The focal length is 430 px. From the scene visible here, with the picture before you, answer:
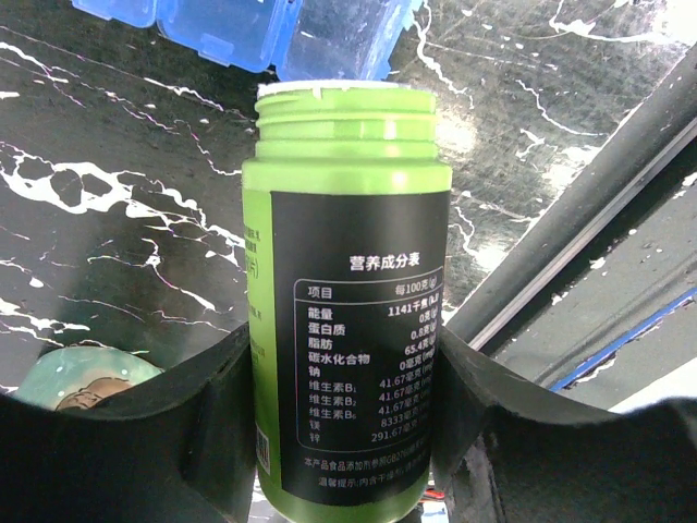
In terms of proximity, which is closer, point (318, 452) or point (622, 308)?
point (318, 452)

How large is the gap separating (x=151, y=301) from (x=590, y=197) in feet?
0.70

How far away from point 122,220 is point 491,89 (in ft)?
0.48

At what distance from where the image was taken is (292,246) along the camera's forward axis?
3.43 inches

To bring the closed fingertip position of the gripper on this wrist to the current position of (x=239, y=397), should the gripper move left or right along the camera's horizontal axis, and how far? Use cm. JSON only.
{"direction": "left", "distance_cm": 1.7}

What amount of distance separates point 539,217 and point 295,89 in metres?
0.13

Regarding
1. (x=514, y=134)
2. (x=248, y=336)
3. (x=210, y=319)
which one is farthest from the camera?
(x=210, y=319)

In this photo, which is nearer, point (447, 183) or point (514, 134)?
point (447, 183)

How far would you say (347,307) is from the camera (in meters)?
0.09

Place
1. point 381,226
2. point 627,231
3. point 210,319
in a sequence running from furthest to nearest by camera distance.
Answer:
point 210,319 → point 627,231 → point 381,226

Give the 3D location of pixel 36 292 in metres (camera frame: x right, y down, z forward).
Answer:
(-0.146, 0.013, 0.195)

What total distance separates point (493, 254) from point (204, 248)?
12.8 cm

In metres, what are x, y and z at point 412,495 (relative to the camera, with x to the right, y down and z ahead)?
(0.010, 0.035, 0.065)

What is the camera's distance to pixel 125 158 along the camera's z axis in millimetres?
150

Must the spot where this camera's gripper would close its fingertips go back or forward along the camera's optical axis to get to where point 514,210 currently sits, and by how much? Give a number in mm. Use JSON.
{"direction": "forward", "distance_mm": 27}

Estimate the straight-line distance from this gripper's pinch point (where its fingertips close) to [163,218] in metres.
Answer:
0.08

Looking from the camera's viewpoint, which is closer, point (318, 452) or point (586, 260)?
point (318, 452)

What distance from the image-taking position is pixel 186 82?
0.13 metres

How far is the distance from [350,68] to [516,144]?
0.07 metres

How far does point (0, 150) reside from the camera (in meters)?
0.15

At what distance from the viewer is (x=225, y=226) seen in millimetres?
174

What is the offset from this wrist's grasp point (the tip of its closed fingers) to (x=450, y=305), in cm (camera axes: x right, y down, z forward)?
(5.3, 0.1, 6.7)

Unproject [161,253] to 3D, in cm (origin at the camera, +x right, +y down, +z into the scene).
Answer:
(-8.1, -0.5, 18.2)

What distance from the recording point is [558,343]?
9.60 inches

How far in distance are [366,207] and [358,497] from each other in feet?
0.22

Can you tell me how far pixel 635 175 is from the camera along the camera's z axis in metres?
0.19

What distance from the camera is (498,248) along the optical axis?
0.19 metres
